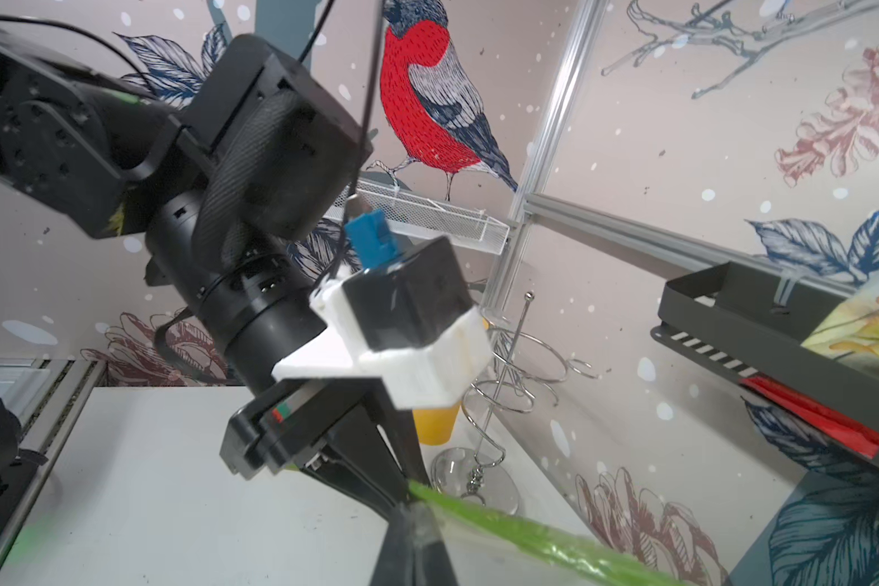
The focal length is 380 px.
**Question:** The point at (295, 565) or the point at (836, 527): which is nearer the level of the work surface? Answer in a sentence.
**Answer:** The point at (295, 565) is lower.

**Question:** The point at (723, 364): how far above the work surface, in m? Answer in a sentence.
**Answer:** Its height is 0.332 meters.

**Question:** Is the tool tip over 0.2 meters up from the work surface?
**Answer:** yes

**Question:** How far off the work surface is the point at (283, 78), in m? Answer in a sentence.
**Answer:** It's 0.438 meters up.

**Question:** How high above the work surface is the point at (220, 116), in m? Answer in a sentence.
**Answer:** It's 0.417 meters up.

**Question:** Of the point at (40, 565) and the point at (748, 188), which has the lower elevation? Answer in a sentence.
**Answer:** The point at (40, 565) is lower.

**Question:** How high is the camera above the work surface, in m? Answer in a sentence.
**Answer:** It's 0.424 meters up.

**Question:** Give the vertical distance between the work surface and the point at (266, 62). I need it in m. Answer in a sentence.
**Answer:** Its height is 0.443 meters.

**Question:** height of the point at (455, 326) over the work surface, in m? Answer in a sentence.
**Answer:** It's 0.381 meters up.

